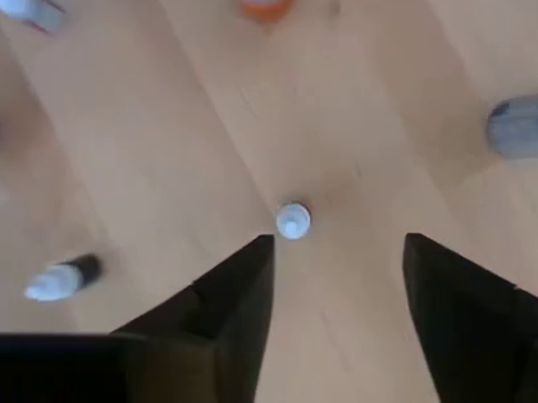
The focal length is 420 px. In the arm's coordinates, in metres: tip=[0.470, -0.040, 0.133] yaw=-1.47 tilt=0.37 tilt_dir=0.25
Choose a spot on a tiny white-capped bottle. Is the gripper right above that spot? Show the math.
Tiny white-capped bottle: pixel (22, 4)
Going straight down, the gripper lands at: (335, 212)
Gap right in the image: about -0.164 m
Gap up in the image: about 0.113 m
Image right, in the arm's axes = (cos(yaw), sin(yaw)) = (cos(-1.47), sin(-1.47)) = (0.101, -0.995)
Image up, in the arm's axes = (-sin(yaw), cos(yaw)) = (0.995, 0.101)
Move = gap right * image right + gap up * image up = -0.164 * (0.101, -0.995) + 0.113 * (0.995, 0.101) = (0.096, 0.175) m
Goal = tip + move = (0.470, -0.040) + (0.096, 0.175) = (0.566, 0.135) m
Distance to move = sqrt(0.096^2 + 0.175^2) = 0.200 m
Lined up (within 0.02 m)? 0.200 >= 0.02, so no
